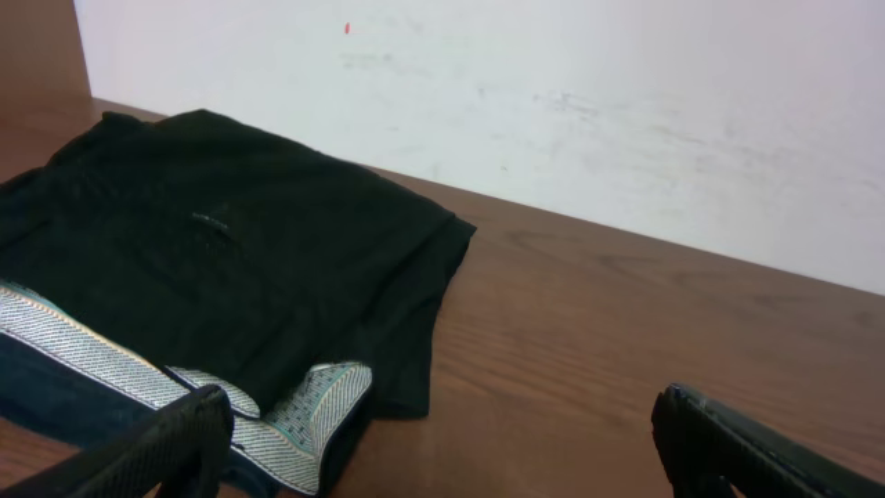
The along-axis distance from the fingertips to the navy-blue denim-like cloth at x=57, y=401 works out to ten centimetres.
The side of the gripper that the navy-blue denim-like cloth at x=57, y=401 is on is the left.
